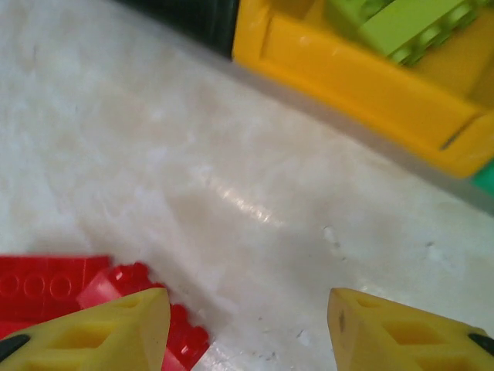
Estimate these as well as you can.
(1) If you removed whichever of the lime green lego located at x=398, y=28 or the red lego located at x=40, y=286 is further left in the image, which would remain?
Solution: The lime green lego.
(2) Turn the image upside down: which of the red lego located at x=40, y=286 or the lime green lego located at x=398, y=28 would now appear lower?
Solution: The lime green lego.
(3) If every pixel's x is replaced by image width minus x, does the red lego located at x=40, y=286 then sit to the left or right of the lime green lego located at x=398, y=28?
Solution: Right.
(4) If paint floods the photo upward from the bottom, does the lime green lego located at x=398, y=28 stay clear of it longer than the red lego located at x=40, y=286?
Solution: Yes.
